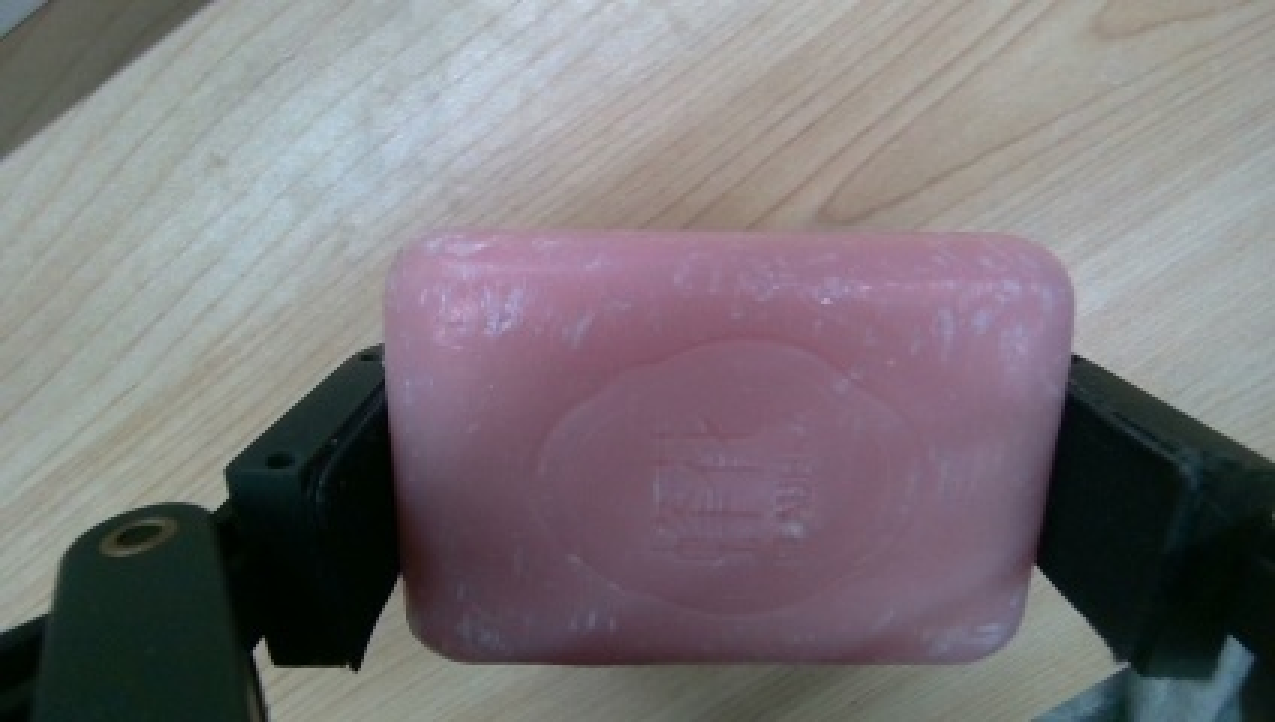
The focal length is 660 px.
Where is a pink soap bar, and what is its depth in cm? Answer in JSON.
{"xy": [723, 422], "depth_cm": 6.6}
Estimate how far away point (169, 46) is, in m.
0.11
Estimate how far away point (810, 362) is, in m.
0.06
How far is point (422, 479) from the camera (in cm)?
7.0
